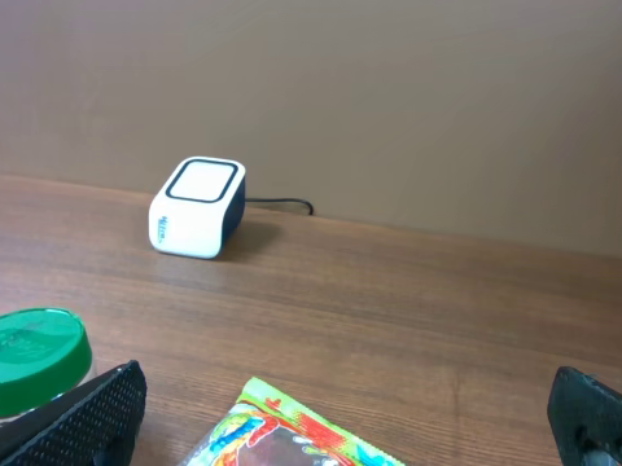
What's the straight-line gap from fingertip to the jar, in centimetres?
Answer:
about 22.1 cm
